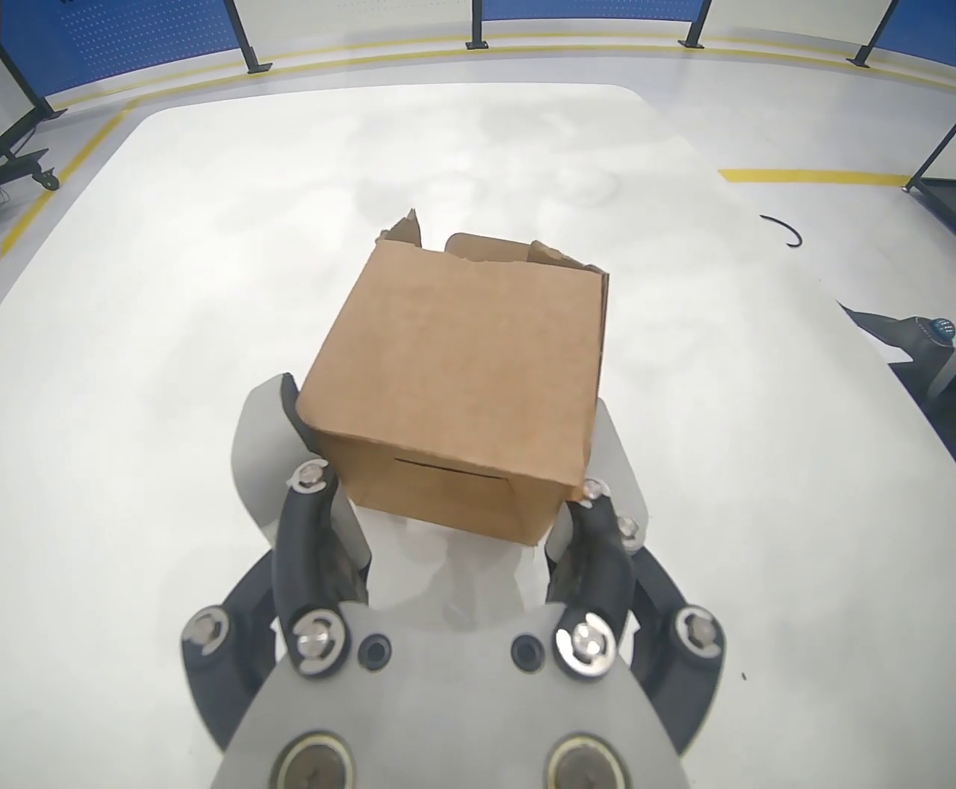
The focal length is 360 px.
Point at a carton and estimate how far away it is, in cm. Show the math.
Location: (464, 360)
Opposite edges: (323, 343), (594, 415)
Apparent size = sqrt((594 - 323)**2 + (415 - 343)**2) = 280 px
Real size ~ 8.1 cm
Distance = focal length * real size / apparent size = 360 * 8.1 / 280 = 10.4 cm
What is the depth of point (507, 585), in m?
0.143
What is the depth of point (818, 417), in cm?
18.7
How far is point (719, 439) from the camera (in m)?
0.180
